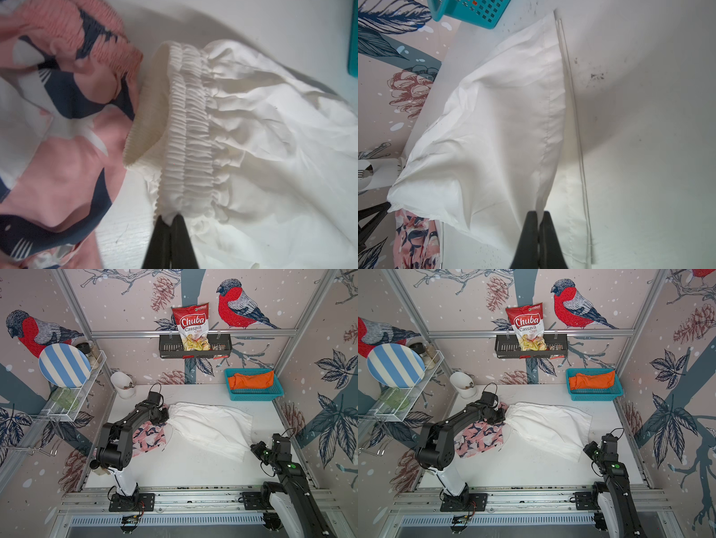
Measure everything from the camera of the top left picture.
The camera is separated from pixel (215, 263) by 21.0 centimeters.
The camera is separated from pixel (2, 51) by 9.5 centimeters.
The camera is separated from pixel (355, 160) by 30.6 centimeters.
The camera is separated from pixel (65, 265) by 15.9 centimeters.
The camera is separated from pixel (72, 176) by 12.9 centimeters.
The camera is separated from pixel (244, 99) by 17.4 centimeters.
